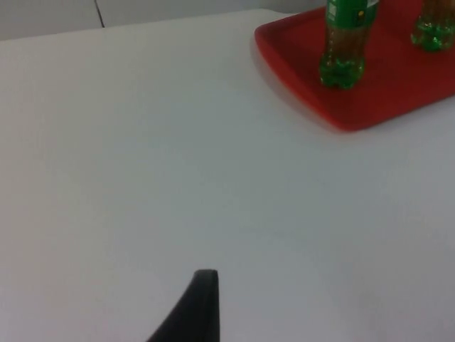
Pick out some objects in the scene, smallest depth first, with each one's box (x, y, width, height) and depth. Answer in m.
green plastic bottle: [319, 0, 60, 89], 0.523 m
red tray: [255, 0, 200, 130], 0.616 m
green plastic bottle: [411, 0, 44, 51], 0.633 m

